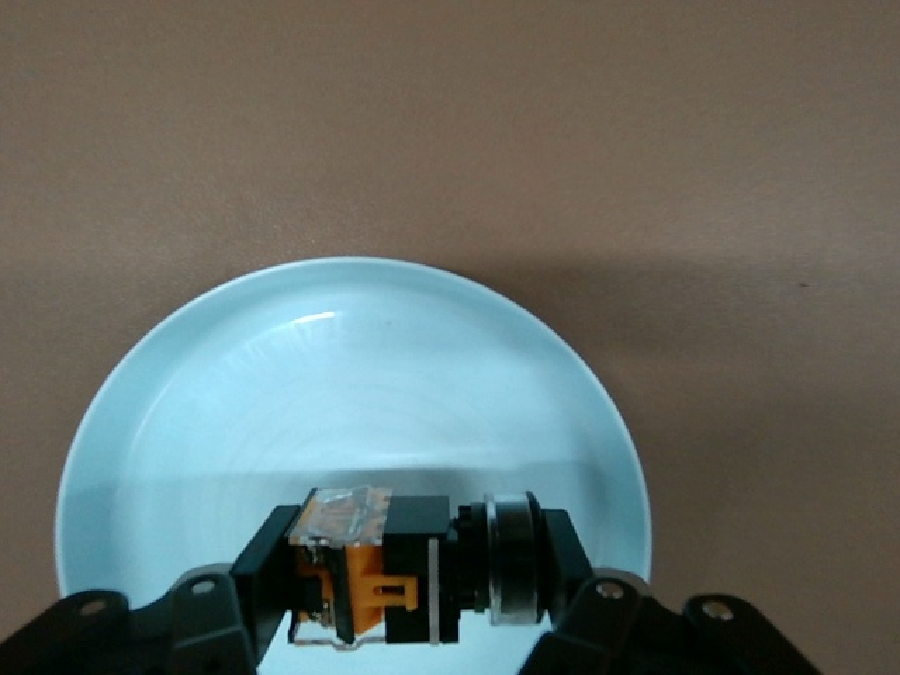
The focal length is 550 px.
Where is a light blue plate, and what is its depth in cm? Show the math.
Position in the image: (332, 371)
Endpoints: (75, 440), (617, 410)
Size in pixels = √((617 - 75)² + (440 - 410)²) = 543 px
True size ≈ 16.5 cm
Depth = focal length · true size / size in pixels = 550 · 16.5 / 543 = 16.7 cm
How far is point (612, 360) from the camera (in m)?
0.185
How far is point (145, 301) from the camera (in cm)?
17.7
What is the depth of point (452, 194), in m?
0.177
